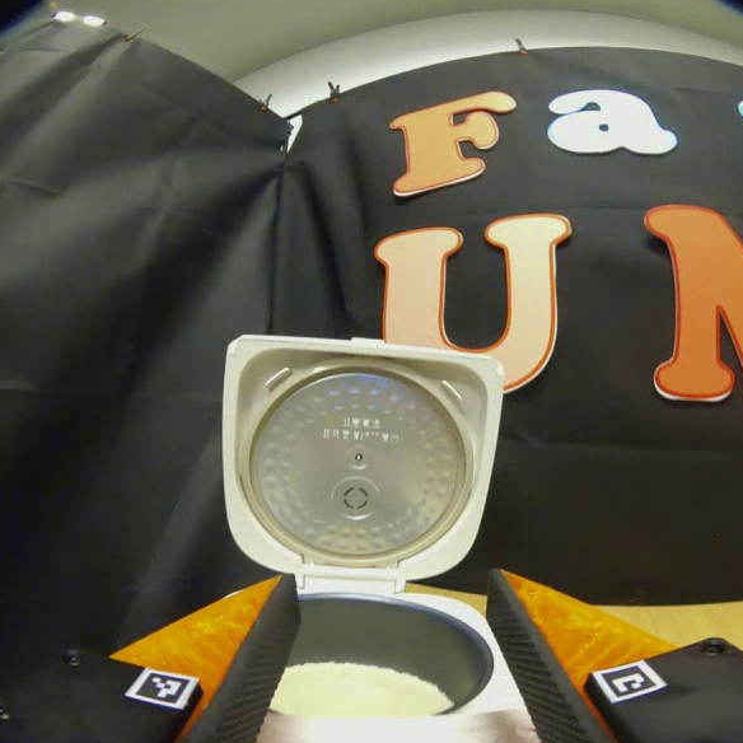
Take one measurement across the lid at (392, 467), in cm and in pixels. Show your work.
Physical span ~ 23.9 cm
Edge pixels: (223, 461), (490, 471)
Span in the image = sqrt((490 - 223)**2 + (471 - 461)**2) = 267 px
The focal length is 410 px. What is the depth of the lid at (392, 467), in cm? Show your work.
Distance = focal length * physical span / span in the image = 410 * 23.9 / 267 = 36.7 cm
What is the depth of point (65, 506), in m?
0.479
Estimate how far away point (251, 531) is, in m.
0.346
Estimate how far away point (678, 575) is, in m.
0.464
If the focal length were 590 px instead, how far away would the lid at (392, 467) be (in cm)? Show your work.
Distance = focal length * physical span / span in the image = 590 * 23.9 / 267 = 52.8 cm
